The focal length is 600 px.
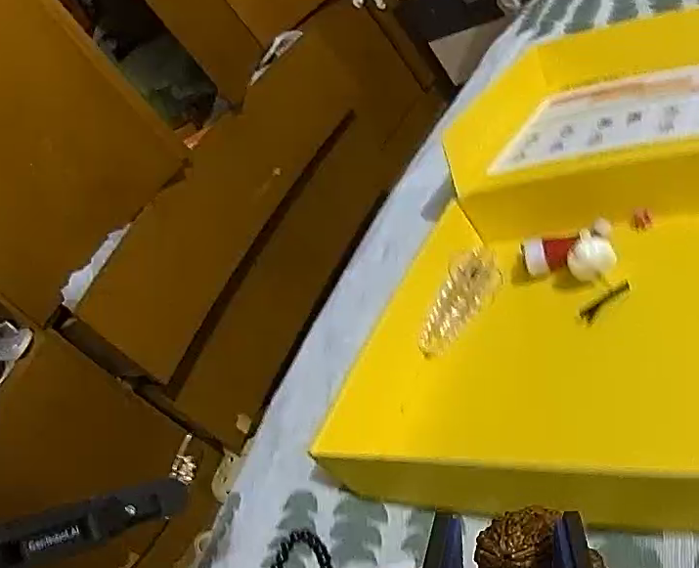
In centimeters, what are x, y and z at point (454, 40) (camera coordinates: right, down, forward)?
(27.3, -73.4, 170.0)

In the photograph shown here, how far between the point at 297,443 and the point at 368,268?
0.208 metres

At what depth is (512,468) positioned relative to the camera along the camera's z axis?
268mm

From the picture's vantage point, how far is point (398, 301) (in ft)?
1.486

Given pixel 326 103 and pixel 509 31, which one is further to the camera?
pixel 326 103

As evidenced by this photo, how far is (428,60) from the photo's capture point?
1826mm

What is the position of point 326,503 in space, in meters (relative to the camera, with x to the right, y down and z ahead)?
(-0.021, 0.157, 0.422)

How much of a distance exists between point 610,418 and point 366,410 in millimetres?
172

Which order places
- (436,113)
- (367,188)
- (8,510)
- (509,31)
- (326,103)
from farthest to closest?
(436,113)
(367,188)
(326,103)
(8,510)
(509,31)

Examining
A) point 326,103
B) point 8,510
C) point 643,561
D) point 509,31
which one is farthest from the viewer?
point 326,103

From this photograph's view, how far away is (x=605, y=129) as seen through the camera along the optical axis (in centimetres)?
46.6

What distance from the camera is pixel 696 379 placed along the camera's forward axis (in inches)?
11.44

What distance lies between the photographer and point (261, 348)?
4.091 feet

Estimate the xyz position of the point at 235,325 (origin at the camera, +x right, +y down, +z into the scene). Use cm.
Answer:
(-23.0, 7.6, 120.2)

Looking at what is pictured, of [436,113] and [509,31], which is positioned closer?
[509,31]

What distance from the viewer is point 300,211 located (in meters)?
1.332

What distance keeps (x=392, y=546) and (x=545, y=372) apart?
0.497ft

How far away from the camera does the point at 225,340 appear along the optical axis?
1182 millimetres

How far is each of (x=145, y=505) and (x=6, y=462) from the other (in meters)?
0.965

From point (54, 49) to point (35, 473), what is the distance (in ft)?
2.533

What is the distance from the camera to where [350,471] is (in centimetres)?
36.9

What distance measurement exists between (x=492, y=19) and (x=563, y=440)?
59.71 inches

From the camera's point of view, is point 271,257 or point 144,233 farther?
point 271,257
